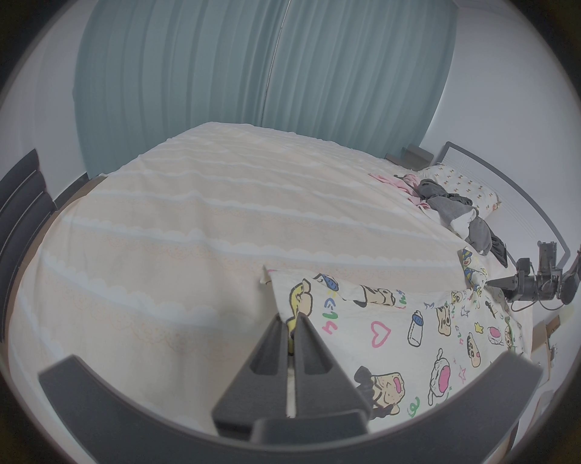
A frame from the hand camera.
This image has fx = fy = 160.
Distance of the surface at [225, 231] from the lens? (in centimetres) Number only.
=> 16.7
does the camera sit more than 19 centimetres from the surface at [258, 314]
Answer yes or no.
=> no
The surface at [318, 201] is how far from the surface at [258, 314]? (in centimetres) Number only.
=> 20.6
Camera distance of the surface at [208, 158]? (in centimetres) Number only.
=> 31.6
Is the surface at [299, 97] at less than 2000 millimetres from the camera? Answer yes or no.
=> yes
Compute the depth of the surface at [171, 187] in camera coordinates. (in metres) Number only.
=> 0.209
